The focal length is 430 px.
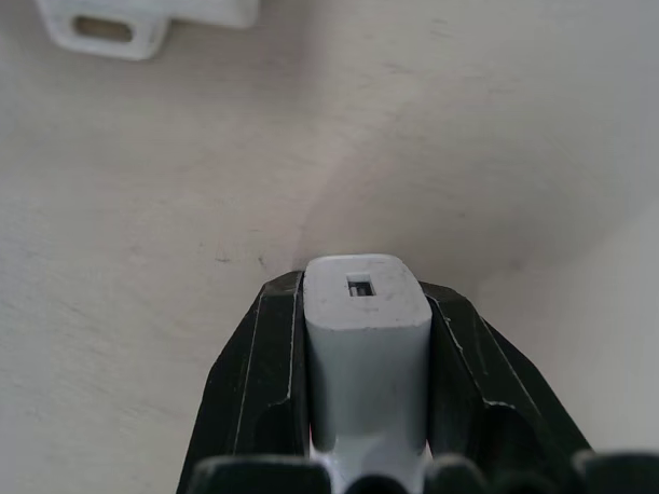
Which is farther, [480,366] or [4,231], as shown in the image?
[4,231]

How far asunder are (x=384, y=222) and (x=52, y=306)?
0.274 ft

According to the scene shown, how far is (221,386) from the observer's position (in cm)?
6.1

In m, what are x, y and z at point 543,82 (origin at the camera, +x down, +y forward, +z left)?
(-0.038, 0.097, -0.049)

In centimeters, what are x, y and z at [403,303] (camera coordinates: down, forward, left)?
(1.0, 7.7, -1.3)

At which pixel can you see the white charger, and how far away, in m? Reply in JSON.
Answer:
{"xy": [366, 345], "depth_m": 0.071}

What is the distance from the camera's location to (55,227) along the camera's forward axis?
9.4cm

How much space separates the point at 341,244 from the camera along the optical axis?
10.3cm

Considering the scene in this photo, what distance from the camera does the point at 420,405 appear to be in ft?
0.25

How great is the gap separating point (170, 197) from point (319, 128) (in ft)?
0.12

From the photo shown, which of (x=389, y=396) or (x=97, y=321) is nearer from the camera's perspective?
(x=389, y=396)

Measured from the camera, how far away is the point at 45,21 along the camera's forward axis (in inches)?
2.86

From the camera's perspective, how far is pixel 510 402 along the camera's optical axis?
0.06m

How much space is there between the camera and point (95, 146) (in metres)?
0.09

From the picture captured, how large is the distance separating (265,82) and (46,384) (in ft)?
0.32

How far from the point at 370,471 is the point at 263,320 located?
0.113 ft

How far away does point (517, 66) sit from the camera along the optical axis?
0.311 feet
